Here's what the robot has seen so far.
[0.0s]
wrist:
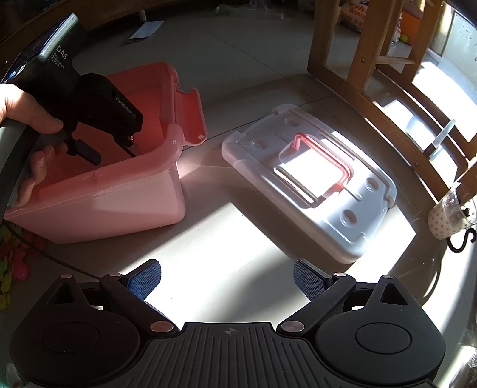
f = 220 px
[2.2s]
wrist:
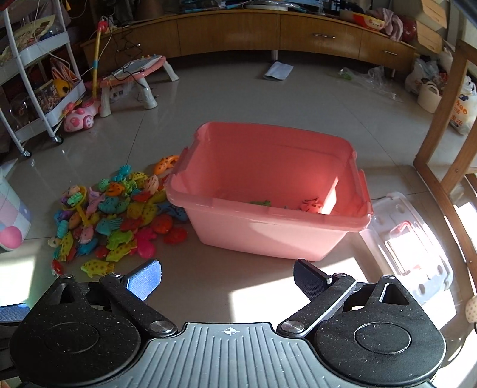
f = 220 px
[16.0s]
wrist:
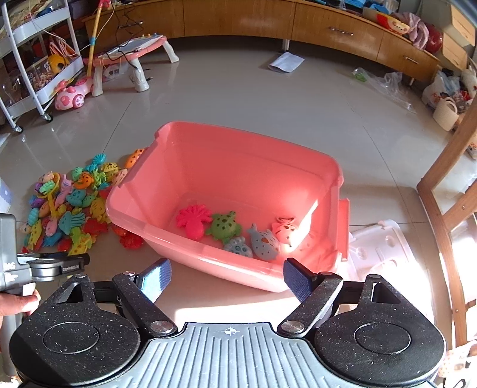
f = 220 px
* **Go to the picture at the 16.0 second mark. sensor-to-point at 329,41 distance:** 0.795 m.
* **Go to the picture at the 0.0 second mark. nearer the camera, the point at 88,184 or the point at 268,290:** The point at 88,184.
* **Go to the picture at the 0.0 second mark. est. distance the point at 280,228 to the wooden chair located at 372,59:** 0.391 m.
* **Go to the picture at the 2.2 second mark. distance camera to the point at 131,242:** 0.394 m.
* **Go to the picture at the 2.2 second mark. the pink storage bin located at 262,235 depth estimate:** 0.323 m.
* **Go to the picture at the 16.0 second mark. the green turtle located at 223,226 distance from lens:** 0.370 m.
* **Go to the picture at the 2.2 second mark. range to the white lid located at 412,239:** 0.354 m.
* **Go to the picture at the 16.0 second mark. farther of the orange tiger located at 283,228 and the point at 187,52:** The point at 187,52.
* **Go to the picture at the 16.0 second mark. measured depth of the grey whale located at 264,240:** 0.355 m.
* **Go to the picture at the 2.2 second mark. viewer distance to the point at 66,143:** 0.699 m.
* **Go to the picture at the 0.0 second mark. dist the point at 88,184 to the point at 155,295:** 0.172 m.
